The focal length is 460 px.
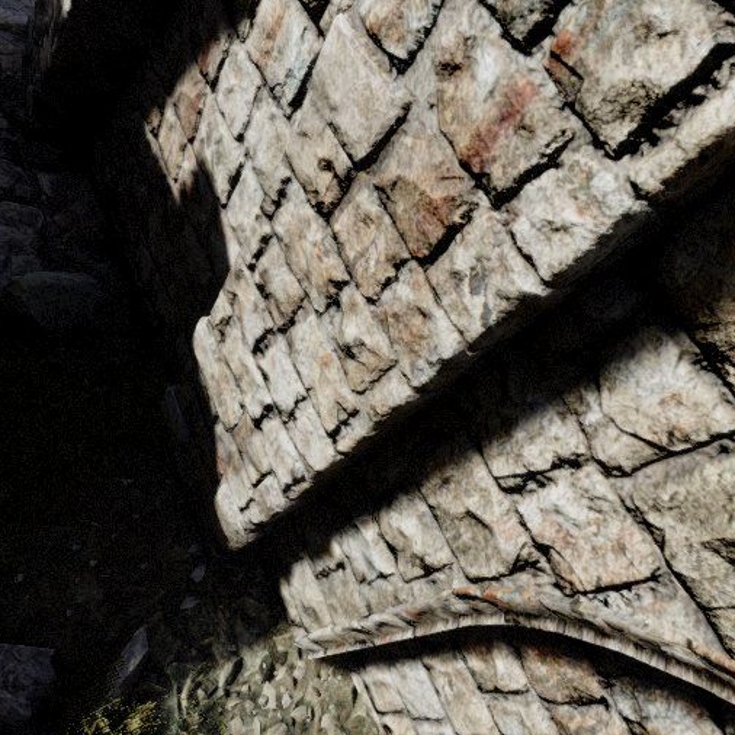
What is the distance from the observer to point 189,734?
10.2ft

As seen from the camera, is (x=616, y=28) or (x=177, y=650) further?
(x=177, y=650)

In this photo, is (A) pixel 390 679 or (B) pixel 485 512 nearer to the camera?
(B) pixel 485 512

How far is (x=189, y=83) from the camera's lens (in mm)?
3380

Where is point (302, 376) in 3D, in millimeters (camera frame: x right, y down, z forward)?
(-317, 42, 2351)

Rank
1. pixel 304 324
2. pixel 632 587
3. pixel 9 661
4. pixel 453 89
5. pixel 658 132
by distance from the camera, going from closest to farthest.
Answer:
1. pixel 658 132
2. pixel 453 89
3. pixel 632 587
4. pixel 304 324
5. pixel 9 661

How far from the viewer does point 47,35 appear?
429 cm

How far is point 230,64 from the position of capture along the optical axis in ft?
9.65

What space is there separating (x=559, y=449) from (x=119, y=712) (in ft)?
10.4

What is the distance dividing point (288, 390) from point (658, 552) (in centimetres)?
176

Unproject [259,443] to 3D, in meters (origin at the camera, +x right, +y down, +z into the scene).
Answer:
(-0.64, 0.45, 2.84)

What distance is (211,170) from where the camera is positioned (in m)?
3.39

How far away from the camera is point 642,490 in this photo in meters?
1.54

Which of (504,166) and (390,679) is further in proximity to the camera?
(390,679)

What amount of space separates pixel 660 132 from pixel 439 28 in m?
0.78

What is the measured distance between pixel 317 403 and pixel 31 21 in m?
6.20

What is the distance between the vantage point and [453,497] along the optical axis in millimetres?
2203

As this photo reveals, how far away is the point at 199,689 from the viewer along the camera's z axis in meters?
3.29

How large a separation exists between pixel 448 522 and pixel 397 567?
56 cm

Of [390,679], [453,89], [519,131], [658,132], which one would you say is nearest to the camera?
[658,132]

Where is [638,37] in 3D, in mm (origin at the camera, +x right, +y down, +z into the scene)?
(630, -769, 1013)

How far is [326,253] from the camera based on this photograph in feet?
6.66

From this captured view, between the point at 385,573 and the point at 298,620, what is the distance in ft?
4.44
